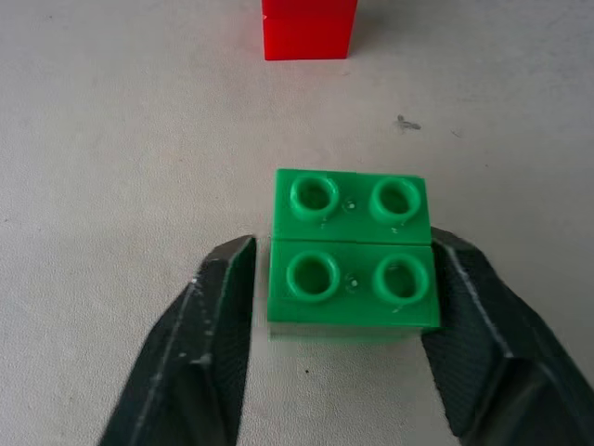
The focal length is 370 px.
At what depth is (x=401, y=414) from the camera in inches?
3.49

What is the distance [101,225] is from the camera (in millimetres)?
111

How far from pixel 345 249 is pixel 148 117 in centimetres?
8.8

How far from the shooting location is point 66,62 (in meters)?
0.133

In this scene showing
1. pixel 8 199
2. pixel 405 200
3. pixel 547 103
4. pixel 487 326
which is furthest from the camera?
pixel 547 103

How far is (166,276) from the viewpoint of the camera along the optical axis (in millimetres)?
105

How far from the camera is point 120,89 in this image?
0.129m

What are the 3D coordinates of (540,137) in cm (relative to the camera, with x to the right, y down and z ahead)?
(8.6, -3.1, 12.7)

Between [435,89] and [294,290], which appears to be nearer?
[294,290]

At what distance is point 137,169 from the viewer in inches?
4.64

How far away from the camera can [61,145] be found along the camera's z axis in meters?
0.120

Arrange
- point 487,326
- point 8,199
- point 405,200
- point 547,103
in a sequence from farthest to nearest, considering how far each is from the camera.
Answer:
point 547,103 > point 8,199 > point 405,200 > point 487,326

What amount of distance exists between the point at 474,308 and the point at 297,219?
0.040 m

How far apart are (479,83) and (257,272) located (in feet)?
0.356

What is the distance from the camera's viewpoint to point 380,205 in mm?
80

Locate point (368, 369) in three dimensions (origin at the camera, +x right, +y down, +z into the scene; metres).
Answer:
(0.018, 0.037, 0.093)

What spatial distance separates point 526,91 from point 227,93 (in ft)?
0.364

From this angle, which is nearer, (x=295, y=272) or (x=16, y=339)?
(x=295, y=272)

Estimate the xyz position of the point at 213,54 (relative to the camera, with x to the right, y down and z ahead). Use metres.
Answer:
(-0.031, -0.064, 0.136)

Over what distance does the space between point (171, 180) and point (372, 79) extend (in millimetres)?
81

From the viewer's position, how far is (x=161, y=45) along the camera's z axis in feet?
0.449

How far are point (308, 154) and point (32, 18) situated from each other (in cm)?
12.3
